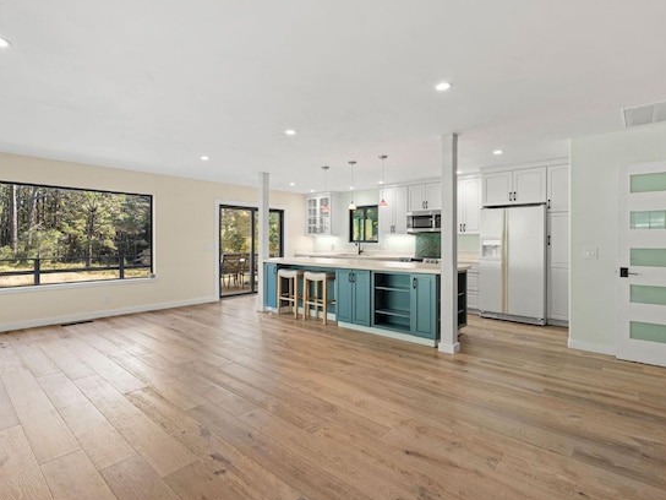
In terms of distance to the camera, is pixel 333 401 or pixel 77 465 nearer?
pixel 77 465

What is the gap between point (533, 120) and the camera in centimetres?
361

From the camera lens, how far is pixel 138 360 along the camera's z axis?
3761 millimetres

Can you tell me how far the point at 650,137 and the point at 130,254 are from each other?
7714 millimetres

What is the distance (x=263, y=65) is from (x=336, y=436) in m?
2.62

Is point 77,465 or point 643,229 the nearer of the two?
point 77,465

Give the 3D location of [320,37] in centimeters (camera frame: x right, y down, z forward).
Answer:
(-8, -131, 213)

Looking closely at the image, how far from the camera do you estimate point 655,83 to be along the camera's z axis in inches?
108

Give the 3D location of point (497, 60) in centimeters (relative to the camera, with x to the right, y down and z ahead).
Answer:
(114, -131, 241)

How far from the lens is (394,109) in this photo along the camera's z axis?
3.33m

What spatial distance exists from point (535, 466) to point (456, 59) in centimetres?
261

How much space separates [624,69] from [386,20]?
74.0 inches

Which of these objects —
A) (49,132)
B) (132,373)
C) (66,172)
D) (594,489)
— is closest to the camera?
(594,489)

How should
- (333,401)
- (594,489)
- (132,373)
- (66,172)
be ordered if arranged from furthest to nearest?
(66,172)
(132,373)
(333,401)
(594,489)

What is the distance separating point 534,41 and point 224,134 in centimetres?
321

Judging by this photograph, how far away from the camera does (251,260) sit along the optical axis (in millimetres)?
8215

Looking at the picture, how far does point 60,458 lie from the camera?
208 centimetres

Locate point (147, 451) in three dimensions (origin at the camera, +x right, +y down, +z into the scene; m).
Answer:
(-1.14, 1.24, 2.15)

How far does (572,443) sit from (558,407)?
0.53 meters

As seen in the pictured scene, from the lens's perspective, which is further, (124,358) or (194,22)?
(124,358)

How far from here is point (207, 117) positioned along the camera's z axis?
3551 millimetres

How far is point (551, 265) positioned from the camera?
5.42 m

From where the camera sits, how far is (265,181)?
6383mm
